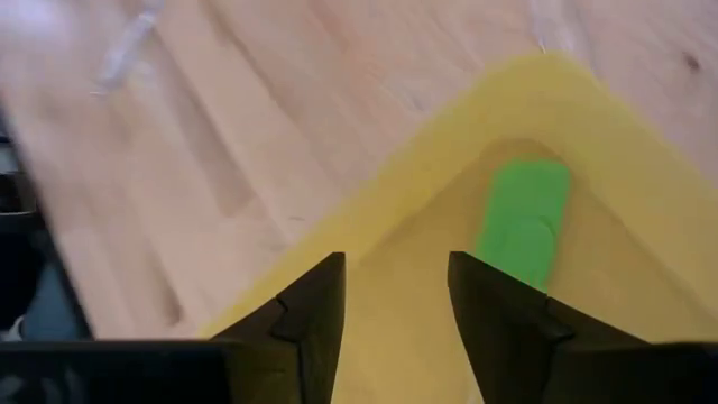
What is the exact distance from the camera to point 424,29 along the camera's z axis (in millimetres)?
185

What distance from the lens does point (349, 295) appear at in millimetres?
198

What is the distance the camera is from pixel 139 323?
0.26 metres

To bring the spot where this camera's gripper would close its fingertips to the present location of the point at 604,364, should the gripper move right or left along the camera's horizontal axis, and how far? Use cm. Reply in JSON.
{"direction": "right", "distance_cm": 2.1}

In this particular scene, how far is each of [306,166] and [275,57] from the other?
0.233 ft

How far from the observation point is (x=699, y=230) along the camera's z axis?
0.463 feet

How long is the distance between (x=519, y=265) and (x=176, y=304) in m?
0.22

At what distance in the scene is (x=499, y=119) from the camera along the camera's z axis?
0.559ft

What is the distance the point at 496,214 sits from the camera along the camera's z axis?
6.68 inches

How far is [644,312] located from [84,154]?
378 mm

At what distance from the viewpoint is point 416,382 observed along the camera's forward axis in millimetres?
182

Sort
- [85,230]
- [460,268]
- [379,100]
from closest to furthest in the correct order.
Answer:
1. [460,268]
2. [379,100]
3. [85,230]

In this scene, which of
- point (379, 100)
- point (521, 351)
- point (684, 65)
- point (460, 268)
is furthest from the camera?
point (379, 100)

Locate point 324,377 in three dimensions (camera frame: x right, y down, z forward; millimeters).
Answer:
(-8, 37, 76)

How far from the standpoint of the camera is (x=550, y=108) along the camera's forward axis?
0.532 ft

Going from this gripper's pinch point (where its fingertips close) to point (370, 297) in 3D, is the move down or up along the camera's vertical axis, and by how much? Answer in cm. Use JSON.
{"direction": "down", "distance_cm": 3.2}

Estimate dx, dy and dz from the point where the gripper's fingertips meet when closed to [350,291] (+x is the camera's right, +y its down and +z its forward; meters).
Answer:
(-0.016, 0.029, 0.089)

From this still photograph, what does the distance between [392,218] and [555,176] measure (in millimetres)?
79

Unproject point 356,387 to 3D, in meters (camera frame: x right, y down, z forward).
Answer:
(-0.003, 0.100, 0.196)

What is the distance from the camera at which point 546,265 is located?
0.16 metres

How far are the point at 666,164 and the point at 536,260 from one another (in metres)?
0.06

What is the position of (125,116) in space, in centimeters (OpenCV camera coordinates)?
(-17.9, -6.6, 27.2)

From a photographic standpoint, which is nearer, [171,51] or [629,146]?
[629,146]

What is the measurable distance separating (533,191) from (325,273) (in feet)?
0.39

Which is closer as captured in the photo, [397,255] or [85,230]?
[397,255]

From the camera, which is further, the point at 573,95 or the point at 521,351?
the point at 573,95

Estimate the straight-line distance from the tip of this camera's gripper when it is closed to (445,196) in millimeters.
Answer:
80
